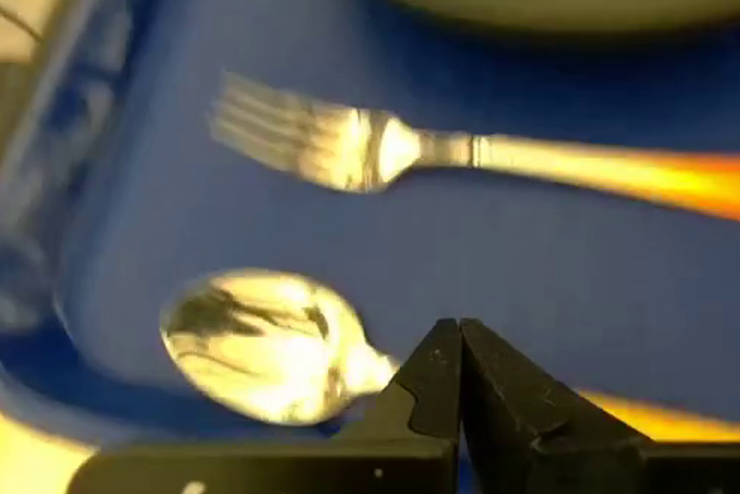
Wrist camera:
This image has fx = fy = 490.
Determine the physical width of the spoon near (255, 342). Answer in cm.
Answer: approx. 5.0 cm
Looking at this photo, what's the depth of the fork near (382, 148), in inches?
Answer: approx. 6.6 in
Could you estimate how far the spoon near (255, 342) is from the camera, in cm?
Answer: approx. 14.7 cm
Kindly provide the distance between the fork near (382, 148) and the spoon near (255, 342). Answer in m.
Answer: approx. 0.077 m
